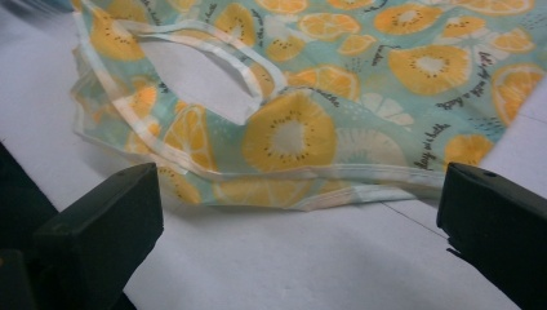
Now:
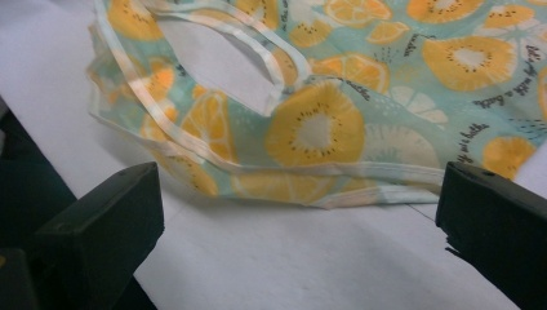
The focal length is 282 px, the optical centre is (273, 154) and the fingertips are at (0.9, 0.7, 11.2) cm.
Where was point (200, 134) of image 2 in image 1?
[182, 147]
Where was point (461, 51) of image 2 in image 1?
[422, 58]
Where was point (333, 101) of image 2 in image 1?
[304, 109]
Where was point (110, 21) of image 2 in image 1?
[93, 44]
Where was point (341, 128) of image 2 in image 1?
[313, 133]
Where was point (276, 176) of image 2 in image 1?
[255, 182]
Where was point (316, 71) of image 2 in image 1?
[292, 83]
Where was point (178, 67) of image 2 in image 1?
[160, 84]
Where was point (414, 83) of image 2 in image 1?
[382, 89]
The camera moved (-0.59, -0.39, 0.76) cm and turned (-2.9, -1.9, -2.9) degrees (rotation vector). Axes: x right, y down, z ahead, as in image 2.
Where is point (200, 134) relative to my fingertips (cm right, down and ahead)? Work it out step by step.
Match in image 1: (182, 147)
Lens distortion: small
Without the rotation = (182, 147) rotated by (2.9, 1.9, 2.9) degrees = (193, 129)
Parallax in x = 193 − 200 = -7 px, too small to triangulate
Estimated depth ≈ 13.8 cm
Right of the camera = (x − centre x) × depth ÷ focal length = (200 − 273) × 13.8 ÷ 282 = -3.6 cm
Down from the camera = (y − centre y) × depth ÷ focal length = (134 − 154) × 13.8 ÷ 282 = -1.0 cm
Offset = (right, down, depth) − fingertips = (-3.6, -1.0, 13.8) − (0.9, 0.7, 11.2) = (-4.5, -1.7, 2.6) cm
Would the fingertips close on that exact spot? no
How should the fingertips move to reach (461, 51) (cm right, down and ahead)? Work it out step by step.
Match in image 1: (422, 58)
Lens distortion: small
Without the rotation = (422, 58) rotated by (2.9, 1.9, 2.9) degrees = (442, 48)
Parallax in x = 442 − 461 = -19 px
Pixels from centre = 442 − 273 = 169 px
Depth = (focal length × move right − pixels from centre × move ahead) ÷ parallax = (282 × (-0.59) − 169 × 0.76) ÷ (-19) = (-166.38 − 128.44) ÷ (-19) = -294.82 ÷ (-19) = 15.5 cm
Right of the camera ≈ 10.5 cm
Down from the camera ≈ -5.8 cm
Offset = (right, down, depth) − fingertips = (10.5, -5.8, 15.5) − (0.9, 0.7, 11.2) = (9.6, -6.5, 4.3) cm
Would the fingertips close on that exact spot? no
